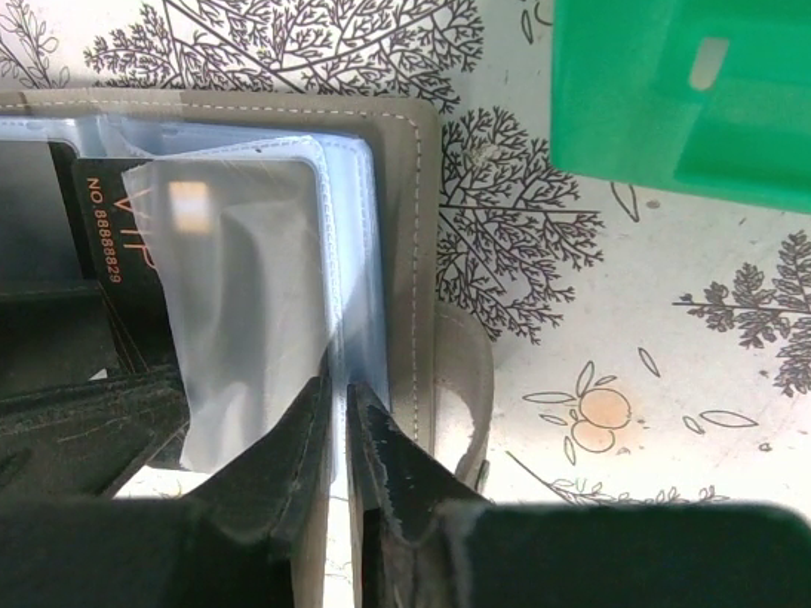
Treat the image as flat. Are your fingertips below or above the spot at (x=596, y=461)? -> The fingertips appear above the spot at (x=596, y=461) in the image.
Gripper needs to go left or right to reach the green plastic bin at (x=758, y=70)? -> For alignment with the green plastic bin at (x=758, y=70), the direction of travel is right.
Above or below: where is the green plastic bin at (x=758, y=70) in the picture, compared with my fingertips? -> The green plastic bin at (x=758, y=70) appears above the fingertips in the picture.
